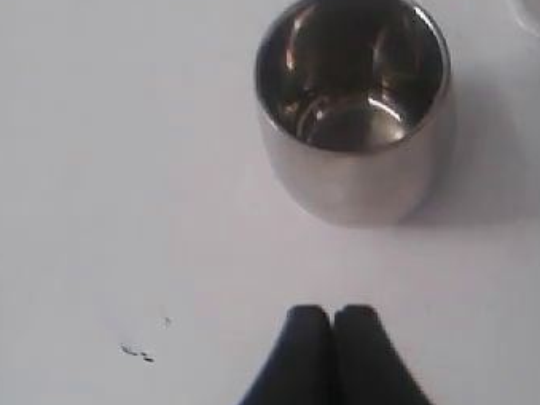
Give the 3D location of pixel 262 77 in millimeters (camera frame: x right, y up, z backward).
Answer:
(-3, 42, -261)

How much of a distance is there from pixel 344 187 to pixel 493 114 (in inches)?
4.10

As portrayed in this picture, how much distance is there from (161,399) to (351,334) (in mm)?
211

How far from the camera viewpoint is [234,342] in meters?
0.31

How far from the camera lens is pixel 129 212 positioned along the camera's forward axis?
1.104ft

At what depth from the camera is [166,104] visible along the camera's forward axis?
356mm

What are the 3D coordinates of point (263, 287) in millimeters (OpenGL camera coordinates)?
(-2, -34, -315)

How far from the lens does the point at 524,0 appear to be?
13.48 inches

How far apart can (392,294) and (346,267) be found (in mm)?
21

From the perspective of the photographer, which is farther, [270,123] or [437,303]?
[437,303]

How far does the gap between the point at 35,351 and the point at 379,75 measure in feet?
0.56

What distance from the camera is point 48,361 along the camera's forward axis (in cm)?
31.5

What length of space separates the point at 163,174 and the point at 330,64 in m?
0.09

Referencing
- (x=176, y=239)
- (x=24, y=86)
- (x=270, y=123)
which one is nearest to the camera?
(x=270, y=123)

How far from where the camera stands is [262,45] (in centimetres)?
26.8

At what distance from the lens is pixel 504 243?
1.010 ft

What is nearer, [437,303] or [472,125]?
[437,303]

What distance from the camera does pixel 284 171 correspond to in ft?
0.91

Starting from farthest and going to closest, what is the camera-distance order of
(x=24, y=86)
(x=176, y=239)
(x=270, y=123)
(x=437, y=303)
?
(x=24, y=86) > (x=176, y=239) > (x=437, y=303) > (x=270, y=123)

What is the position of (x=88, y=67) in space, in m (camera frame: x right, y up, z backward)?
(-0.085, 0.063, -0.370)

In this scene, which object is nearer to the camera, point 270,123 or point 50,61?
point 270,123

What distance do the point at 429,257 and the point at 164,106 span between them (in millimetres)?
136

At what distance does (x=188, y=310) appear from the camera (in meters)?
0.32
